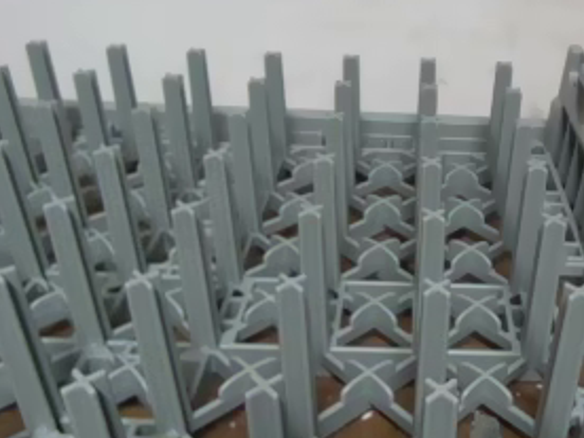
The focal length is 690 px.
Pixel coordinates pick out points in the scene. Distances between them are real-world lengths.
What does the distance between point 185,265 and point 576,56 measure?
0.32 meters

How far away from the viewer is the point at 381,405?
304 mm

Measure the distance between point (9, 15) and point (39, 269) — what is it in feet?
0.99

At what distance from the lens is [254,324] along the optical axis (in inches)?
14.15

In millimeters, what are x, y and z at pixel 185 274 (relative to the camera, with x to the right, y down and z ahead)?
(-45, 25, 319)

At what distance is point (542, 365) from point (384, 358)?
0.252ft

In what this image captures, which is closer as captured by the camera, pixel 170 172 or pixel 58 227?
pixel 58 227

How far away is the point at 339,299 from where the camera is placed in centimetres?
36.9

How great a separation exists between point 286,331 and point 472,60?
38.6 cm

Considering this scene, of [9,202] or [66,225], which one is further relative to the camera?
[9,202]

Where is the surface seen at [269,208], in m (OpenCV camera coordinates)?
(-0.012, -0.007, 0.476)

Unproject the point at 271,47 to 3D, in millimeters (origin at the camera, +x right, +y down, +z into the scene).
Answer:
(-13, -141, 593)

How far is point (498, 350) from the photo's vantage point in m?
0.33

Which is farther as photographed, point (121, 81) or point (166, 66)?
point (166, 66)

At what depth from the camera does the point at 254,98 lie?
0.46 meters

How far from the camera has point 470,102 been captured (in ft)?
1.91

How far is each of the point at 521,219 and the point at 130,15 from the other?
1.282ft

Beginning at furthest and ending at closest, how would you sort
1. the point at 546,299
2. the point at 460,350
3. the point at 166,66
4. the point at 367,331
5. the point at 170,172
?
the point at 166,66 → the point at 170,172 → the point at 367,331 → the point at 460,350 → the point at 546,299

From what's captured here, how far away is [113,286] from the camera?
392 mm

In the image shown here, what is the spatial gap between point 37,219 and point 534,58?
39.1 centimetres

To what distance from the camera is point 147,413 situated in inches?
12.25

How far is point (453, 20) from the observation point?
1.821ft

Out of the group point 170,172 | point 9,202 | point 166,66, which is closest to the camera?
point 9,202
